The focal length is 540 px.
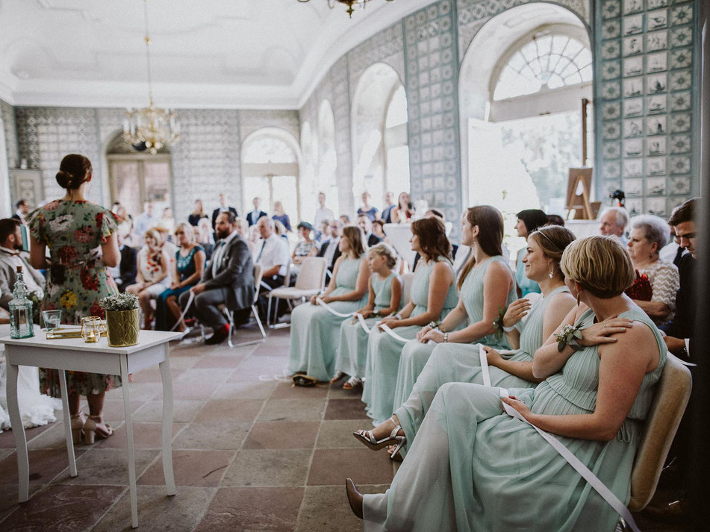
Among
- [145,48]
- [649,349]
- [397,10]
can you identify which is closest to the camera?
[649,349]

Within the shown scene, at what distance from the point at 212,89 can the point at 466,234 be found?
12997 mm

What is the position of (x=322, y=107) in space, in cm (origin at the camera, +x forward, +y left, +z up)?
(1247, 76, 365)

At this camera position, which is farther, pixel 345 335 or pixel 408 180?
pixel 408 180

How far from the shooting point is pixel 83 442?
333 cm

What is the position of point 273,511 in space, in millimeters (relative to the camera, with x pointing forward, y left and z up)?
(2455, 370, -1117)

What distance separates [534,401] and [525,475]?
0.34 meters

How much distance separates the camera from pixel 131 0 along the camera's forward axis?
10558 millimetres

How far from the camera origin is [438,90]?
26.1 ft

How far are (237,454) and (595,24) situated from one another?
5764 mm

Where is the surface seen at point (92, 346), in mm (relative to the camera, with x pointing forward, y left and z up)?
(2433, 1186, -365)

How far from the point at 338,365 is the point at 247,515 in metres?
2.02

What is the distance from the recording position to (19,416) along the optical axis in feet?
8.91

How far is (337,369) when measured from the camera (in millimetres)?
4397

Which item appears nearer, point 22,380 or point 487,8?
point 22,380

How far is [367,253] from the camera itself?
4462mm

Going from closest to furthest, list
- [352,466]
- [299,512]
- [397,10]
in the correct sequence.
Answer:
1. [299,512]
2. [352,466]
3. [397,10]

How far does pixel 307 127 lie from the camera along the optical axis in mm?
14408

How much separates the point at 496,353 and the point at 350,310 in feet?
7.06

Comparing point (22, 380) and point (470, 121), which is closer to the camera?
point (22, 380)

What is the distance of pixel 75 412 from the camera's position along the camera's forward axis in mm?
3351

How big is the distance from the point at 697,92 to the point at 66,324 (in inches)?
234

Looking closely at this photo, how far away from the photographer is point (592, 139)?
627cm
